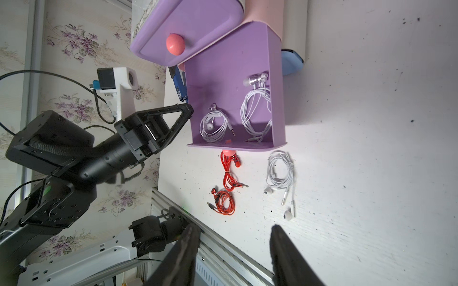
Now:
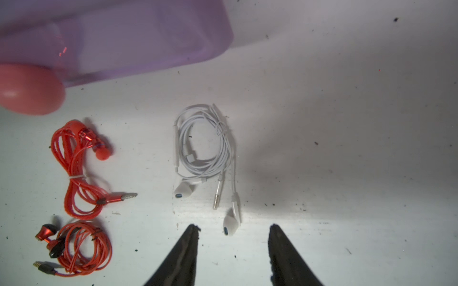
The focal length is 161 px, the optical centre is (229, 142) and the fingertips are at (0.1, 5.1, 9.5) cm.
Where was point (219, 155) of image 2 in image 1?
[287, 178]
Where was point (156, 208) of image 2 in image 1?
[255, 195]
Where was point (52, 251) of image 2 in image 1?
[215, 199]
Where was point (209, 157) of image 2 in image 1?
[282, 178]
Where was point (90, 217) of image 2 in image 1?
[229, 190]
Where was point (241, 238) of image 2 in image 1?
[293, 225]
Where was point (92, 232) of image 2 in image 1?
[229, 197]
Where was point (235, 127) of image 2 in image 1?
[297, 166]
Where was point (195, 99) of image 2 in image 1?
[279, 147]
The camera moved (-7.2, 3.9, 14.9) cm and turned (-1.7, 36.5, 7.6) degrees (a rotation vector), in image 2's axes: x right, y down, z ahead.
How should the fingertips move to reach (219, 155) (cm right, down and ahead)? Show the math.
In image 1: (287, 178)
Lens distortion: small
Corrected for the turn = (287, 178) rotated by (1.7, -36.5, -7.6) degrees = (185, 171)
Disparity in x = 185 − 219 = -34 px
Pixels from centre = 185 − 229 = -44 px
Depth = (focal length × move right − pixels from centre × move ahead) ÷ disparity = (161 × (-7.2) − (-44) × 14.9) ÷ (-34) = (-1159.2 − (-655.6)) ÷ (-34) = -503.6 ÷ (-34) = 14.8 cm
Right of the camera = (x − centre x) × depth ÷ focal length = (219 − 229) × 14.8 ÷ 161 = -0.9 cm
Down from the camera = (y − centre y) × depth ÷ focal length = (155 − 142) × 14.8 ÷ 161 = 1.2 cm
Offset = (right, down, depth) − fingertips = (-0.9, 1.2, 14.8) − (0.1, 5.1, 9.5) = (-1.0, -3.9, 5.3) cm
Between the fingers? no
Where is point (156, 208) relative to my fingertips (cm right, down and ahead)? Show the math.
In image 1: (255, 195)
Lens distortion: small, but non-square pixels can throw off triangulation
Depth ≈ 16.1 cm
Right of the camera ≈ -7.4 cm
Down from the camera ≈ 6.2 cm
Offset = (right, down, depth) − fingertips = (-7.4, 6.2, 16.1) − (0.1, 5.1, 9.5) = (-7.5, 1.1, 6.6) cm
Between the fingers? no
